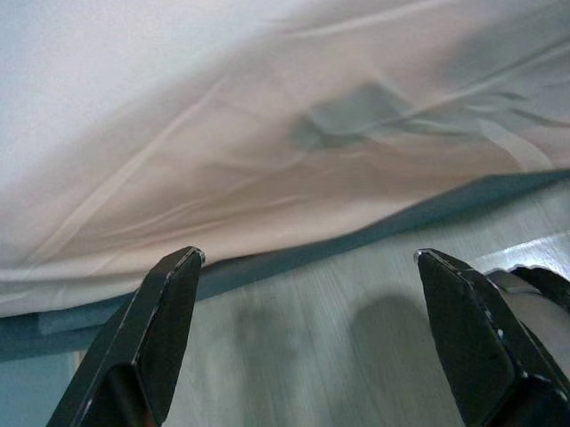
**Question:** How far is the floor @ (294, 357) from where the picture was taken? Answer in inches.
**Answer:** roughly 21.6 in

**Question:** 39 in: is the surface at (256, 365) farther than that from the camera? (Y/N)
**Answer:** N

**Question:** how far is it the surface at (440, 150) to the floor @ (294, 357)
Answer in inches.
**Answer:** roughly 16.9 in

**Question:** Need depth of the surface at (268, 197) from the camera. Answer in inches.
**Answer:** roughly 9.1 in

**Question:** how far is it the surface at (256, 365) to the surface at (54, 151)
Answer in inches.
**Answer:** roughly 18.9 in

